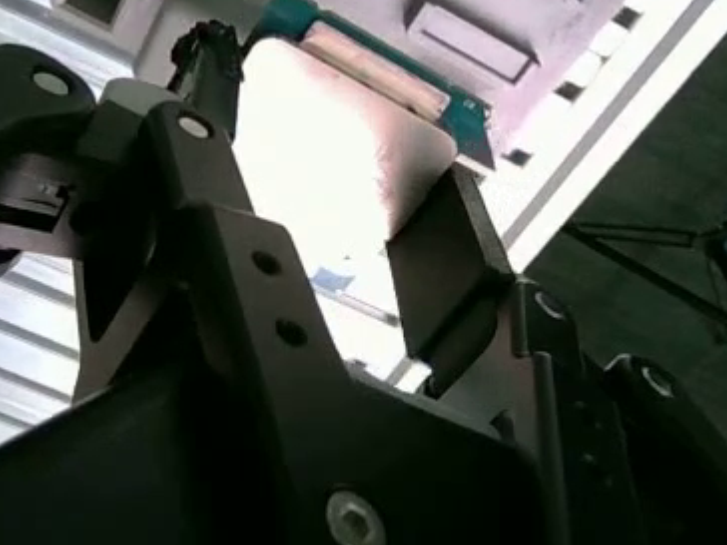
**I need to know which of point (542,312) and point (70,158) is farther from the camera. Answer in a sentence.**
For point (542,312) versus point (70,158), the deeper object is point (542,312).

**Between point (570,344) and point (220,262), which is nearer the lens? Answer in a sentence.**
Comparing how far point (220,262) and point (570,344) are from the camera, the nearer is point (220,262).

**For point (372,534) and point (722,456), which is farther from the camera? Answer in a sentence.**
Depth comparison of point (372,534) and point (722,456): the farther is point (722,456).

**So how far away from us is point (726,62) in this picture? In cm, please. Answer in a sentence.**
Along the camera's viewing axis, point (726,62) is 124.4 centimeters out.

